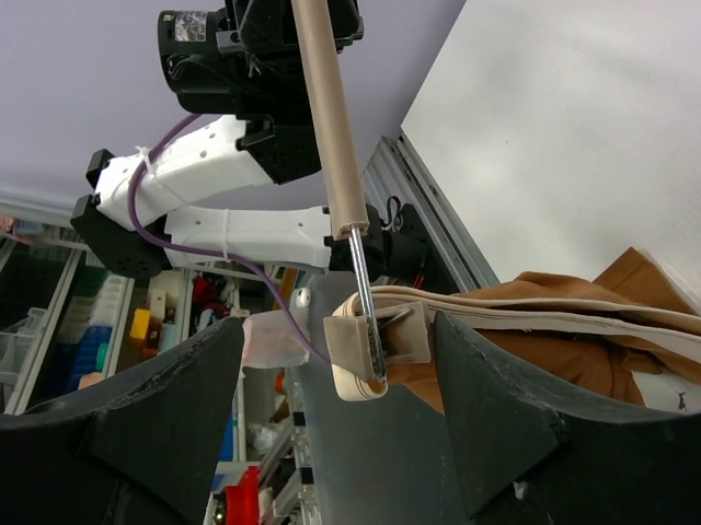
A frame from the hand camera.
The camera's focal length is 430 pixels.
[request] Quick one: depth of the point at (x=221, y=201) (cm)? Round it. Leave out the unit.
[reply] 82
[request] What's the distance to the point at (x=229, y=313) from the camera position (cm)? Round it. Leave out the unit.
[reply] 273
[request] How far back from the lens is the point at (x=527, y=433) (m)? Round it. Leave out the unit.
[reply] 0.07
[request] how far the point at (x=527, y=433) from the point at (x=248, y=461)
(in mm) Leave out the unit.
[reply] 2437
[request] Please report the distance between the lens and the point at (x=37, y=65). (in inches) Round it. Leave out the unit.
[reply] 24
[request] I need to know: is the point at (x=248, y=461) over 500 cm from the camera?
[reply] no
